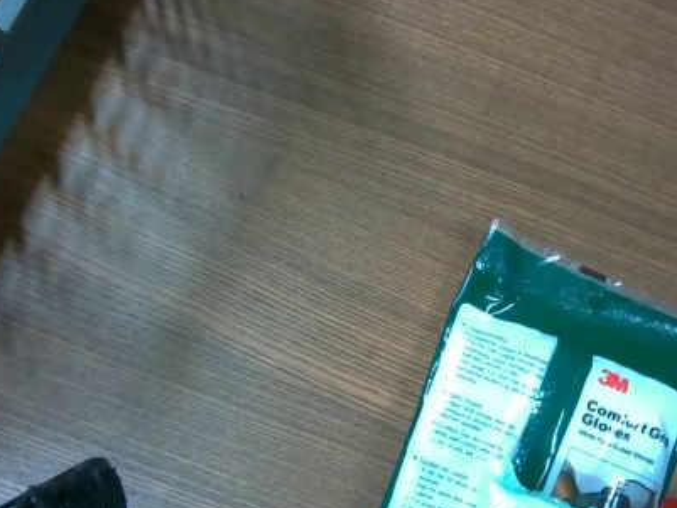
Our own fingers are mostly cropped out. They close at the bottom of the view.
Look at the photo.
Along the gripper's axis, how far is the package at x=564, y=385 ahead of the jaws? 0.151 m in the pointing direction.
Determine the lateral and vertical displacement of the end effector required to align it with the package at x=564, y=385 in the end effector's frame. It's 0.076 m right and 0.086 m down.
